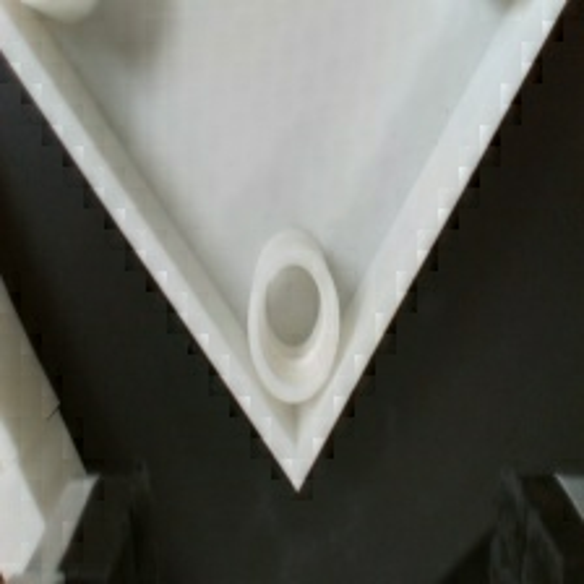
<question>Can you estimate how wide the round corner socket at (295, 374) actually is?
A. 1.3 inches B. 0.3 inches C. 0.5 inches D. 0.8 inches</question>
<answer>A</answer>
